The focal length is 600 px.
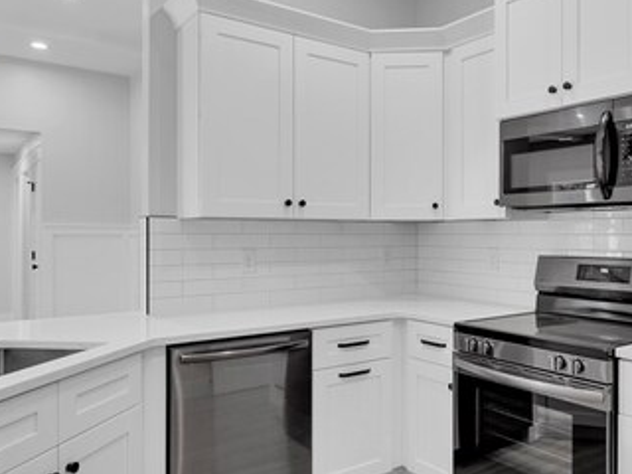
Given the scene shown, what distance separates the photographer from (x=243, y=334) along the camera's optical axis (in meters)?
2.63

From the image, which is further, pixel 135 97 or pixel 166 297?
pixel 135 97

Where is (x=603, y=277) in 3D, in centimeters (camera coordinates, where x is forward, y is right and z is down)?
(257, 132, 19)

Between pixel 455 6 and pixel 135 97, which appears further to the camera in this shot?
pixel 135 97

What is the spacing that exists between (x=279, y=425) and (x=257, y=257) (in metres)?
0.99

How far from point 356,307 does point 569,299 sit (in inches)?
45.2

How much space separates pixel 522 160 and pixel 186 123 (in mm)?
1597

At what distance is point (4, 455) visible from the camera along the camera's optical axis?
1.83 meters

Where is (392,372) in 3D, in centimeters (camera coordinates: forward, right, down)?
(302, 40, 69)

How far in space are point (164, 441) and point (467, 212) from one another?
1.79 metres

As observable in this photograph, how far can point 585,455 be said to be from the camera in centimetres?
204

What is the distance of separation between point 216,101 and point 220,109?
1.6 inches

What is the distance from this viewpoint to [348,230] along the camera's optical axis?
369cm

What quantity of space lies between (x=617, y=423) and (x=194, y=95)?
2.29m

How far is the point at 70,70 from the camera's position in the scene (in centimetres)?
668

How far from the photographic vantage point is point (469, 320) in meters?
2.64

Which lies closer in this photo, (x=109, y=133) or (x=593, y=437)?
(x=593, y=437)

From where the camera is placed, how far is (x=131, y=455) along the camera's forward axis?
7.84 feet

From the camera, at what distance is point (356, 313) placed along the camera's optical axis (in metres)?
3.03

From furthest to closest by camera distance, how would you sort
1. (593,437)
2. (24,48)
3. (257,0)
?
1. (24,48)
2. (257,0)
3. (593,437)

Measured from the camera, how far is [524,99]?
101 inches

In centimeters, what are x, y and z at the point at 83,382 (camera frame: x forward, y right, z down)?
(214, -75, 48)

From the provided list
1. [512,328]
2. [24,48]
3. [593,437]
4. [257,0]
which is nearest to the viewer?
[593,437]
